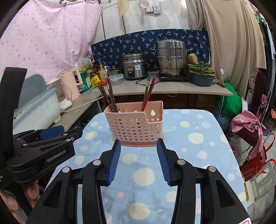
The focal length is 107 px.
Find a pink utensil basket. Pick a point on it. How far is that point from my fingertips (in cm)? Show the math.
Where the fingertips would meet: pixel (139, 145), depth ≈ 12.9 cm
Pink utensil basket: pixel (136, 126), depth ≈ 33.2 cm
Ahead = object depth - fingertip depth = 33.2 - 12.9 = 20.3 cm
Right of the fingertips ≈ -0.9 cm
Down from the fingertips ≈ -0.3 cm
Total distance = √(ahead² + right² + down²) = √(20.3² + (-0.9)² + (-0.3)²) = 20.3 cm
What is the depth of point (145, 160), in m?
0.325
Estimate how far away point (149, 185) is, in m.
0.252
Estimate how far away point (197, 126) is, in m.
0.416
